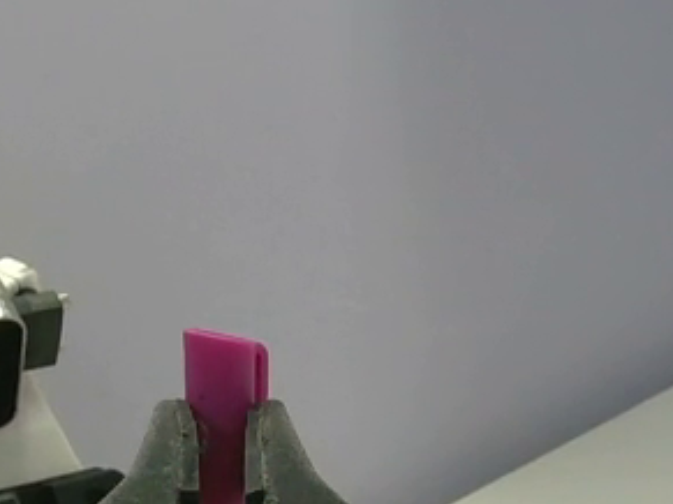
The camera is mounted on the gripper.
[INFO] range to pixel (x=163, y=35) (inches): 28.8
[INFO] sensor-to-pixel (x=579, y=213) distance (inches): 32.9
[INFO] pixel (x=186, y=158) depth estimate (inches): 29.5
[INFO] distance pixel (x=445, y=313) to pixel (x=193, y=153) (inches): 10.3
[INFO] range pixel (x=419, y=190) to pixel (x=579, y=213) (inches): 5.8
[INFO] pixel (x=186, y=158)–pixel (x=163, y=35) distance (inches): 3.9
[INFO] depth of pixel (x=193, y=153) (inches): 29.5
[INFO] viewer distance to pixel (x=535, y=119) (inches): 32.1
